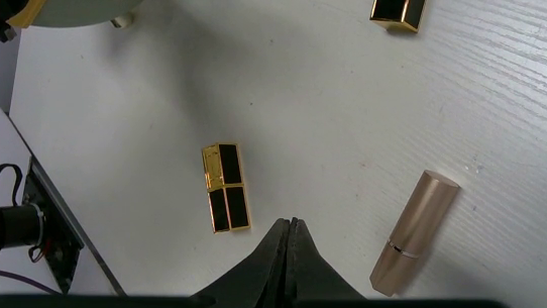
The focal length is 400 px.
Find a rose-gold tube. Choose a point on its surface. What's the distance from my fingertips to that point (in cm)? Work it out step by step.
Where the fingertips would meet: pixel (291, 227), depth ≈ 14.9 cm
Rose-gold tube: pixel (434, 193), depth ≈ 22.3 cm
Forward = object depth - fingertip depth = 22.3 - 14.9 = 7.4 cm
Right of the fingertips ≈ 7.8 cm
Down from the fingertips ≈ -1.1 cm
Straight-line distance = √(forward² + right² + down²) = √(7.4² + 7.8² + (-1.1)²) = 10.8 cm
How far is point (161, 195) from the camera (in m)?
0.419
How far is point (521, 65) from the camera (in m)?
0.206
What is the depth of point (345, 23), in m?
0.272
